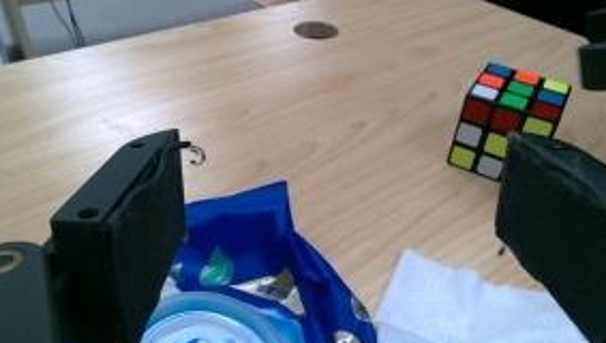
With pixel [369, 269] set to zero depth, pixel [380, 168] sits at 0.068 m.
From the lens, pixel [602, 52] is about 0.231 m away.
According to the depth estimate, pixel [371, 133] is 0.352 m from the camera.
